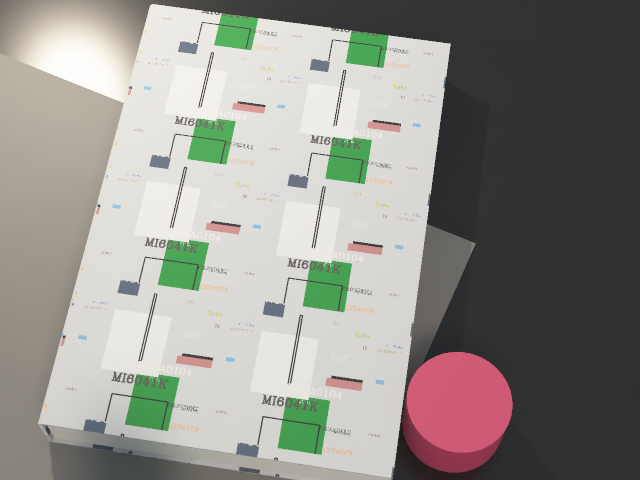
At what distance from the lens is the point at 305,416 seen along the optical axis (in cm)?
58.7

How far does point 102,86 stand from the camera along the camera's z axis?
2.309 feet

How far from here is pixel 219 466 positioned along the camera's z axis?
60.4 cm

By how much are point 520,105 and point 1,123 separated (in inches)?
11.43

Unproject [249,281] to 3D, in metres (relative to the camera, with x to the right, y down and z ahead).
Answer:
(-0.035, 0.021, 0.618)

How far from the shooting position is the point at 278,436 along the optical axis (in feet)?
1.911

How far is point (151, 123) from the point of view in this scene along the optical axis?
0.658 meters

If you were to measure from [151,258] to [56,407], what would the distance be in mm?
88

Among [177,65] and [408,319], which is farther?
[177,65]

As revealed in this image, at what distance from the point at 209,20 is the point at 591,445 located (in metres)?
0.305

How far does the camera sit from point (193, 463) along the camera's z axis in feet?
1.985

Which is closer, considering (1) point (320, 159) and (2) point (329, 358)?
(2) point (329, 358)

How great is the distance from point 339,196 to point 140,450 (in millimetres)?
162

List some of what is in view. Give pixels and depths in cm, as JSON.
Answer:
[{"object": "cylinder", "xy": [456, 411], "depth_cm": 58.5}]

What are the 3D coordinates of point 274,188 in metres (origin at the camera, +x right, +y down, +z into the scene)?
(-0.023, -0.027, 0.641)

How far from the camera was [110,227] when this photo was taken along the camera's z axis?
0.631m

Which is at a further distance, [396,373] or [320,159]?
[320,159]

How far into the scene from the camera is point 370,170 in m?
0.647
